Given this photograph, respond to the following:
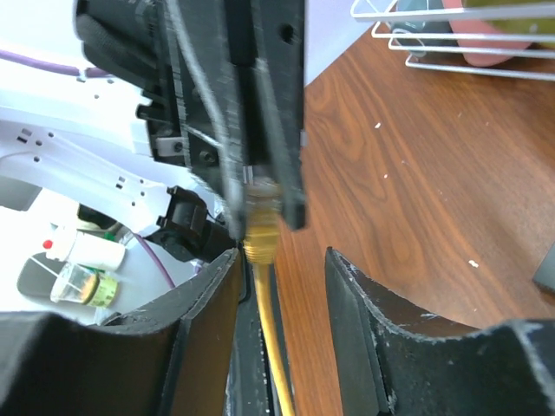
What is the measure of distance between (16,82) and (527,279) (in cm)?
42.9

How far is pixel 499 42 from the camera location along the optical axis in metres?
0.316

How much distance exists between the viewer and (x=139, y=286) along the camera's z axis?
0.775m

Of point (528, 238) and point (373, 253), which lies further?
point (373, 253)

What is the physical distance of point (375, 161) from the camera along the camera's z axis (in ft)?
1.422

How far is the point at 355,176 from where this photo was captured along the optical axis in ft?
1.467

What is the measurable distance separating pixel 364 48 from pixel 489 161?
1.082 feet

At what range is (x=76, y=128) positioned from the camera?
0.295m

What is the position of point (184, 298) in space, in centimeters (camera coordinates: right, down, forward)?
(-2.6, 2.2, 8.8)

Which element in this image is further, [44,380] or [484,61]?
[484,61]

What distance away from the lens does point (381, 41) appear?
0.538m

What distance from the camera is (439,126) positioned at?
0.388m

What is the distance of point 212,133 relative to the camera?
0.494 feet

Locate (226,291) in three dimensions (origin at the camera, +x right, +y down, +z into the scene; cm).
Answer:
(-1.8, 2.5, 10.8)

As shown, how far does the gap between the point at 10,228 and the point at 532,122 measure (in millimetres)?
2944

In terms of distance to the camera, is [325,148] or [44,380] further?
[325,148]

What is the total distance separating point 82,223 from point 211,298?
294.5 centimetres

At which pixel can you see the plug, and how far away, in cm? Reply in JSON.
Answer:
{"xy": [261, 234], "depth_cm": 12.1}
